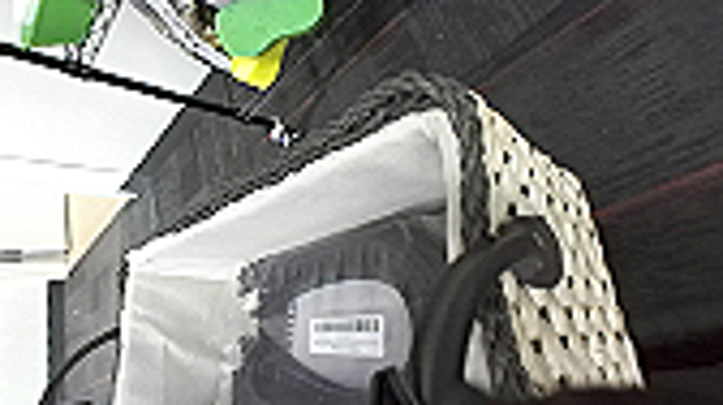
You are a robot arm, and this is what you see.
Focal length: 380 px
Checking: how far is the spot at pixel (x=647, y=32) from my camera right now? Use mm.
Roughly 588 mm.
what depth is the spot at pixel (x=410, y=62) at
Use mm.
Roughly 885 mm.
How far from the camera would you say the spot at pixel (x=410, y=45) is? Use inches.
Roughly 35.1 in.
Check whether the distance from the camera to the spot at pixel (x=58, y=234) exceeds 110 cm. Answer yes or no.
Yes.
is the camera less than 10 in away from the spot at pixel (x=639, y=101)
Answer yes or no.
No.
